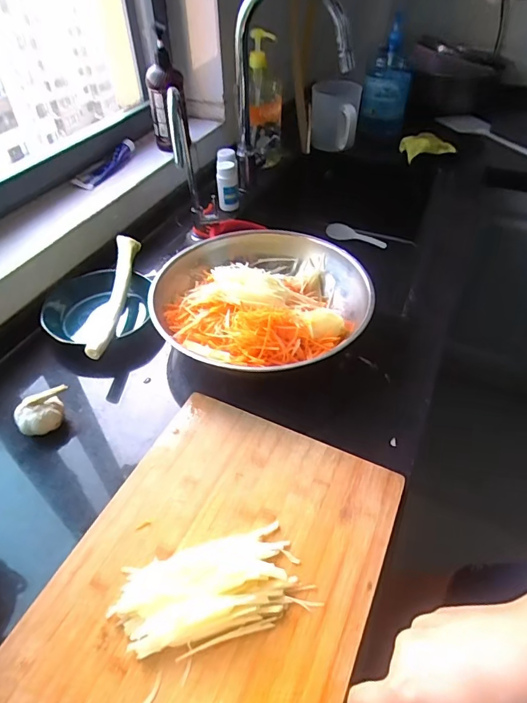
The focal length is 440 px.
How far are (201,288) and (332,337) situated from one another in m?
0.21

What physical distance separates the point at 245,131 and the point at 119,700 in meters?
0.92

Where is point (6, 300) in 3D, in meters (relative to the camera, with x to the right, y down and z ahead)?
(-0.380, -0.076, 0.656)

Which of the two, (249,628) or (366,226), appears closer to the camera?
(249,628)

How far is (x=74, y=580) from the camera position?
414 millimetres

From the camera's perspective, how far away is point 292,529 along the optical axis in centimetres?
44.1

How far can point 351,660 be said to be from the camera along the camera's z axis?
0.36 m

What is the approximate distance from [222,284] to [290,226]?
2.223 ft

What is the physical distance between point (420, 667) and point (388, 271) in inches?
43.33

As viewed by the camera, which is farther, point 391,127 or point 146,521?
point 391,127

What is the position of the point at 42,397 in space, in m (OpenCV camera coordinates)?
(-0.269, 0.056, 0.539)

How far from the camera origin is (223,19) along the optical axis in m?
0.84

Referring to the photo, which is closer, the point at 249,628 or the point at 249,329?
the point at 249,628

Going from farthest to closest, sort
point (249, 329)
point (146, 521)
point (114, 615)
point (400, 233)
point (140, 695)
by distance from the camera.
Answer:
point (400, 233) → point (249, 329) → point (146, 521) → point (114, 615) → point (140, 695)

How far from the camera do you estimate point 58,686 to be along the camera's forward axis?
1.176ft

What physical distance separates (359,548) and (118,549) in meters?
0.23

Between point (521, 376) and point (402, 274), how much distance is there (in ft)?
1.81

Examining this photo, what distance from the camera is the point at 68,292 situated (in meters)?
0.68

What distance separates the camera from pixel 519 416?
145.6cm

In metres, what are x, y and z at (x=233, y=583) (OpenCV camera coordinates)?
(-0.026, 0.200, 0.384)

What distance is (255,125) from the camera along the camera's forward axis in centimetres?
105.1

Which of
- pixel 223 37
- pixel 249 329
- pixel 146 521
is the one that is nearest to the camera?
pixel 146 521

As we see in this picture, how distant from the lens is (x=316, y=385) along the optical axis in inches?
25.23
